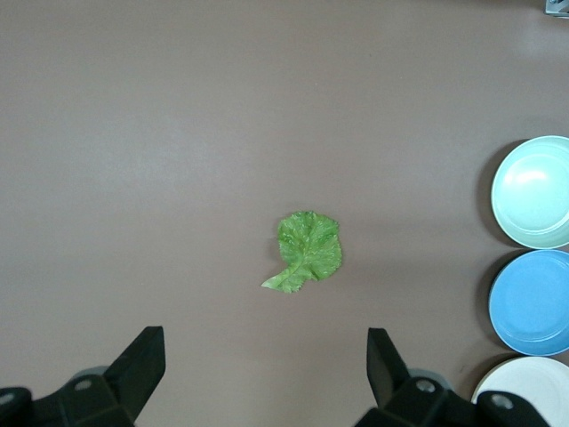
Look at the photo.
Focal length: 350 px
<question>Point x=408, y=174 — depth? No need to be exact.</question>
<answer>around 62cm</answer>
<question>Seen from the camera, which is farther off, point x=395, y=404 or point x=359, y=308?</question>
<answer>point x=359, y=308</answer>
<question>Along the viewing direction, how far away is point x=498, y=399? No need to be exact.</question>
<answer>around 10cm</answer>
<question>If you measured straight from point x=498, y=399 to point x=359, y=308 with a ruler, what would you get? No need to be exact.</question>
<answer>around 56cm</answer>
<question>If I'm looking through this camera, how far away is point x=298, y=138? No need to be exact.</question>
<answer>around 61cm</answer>
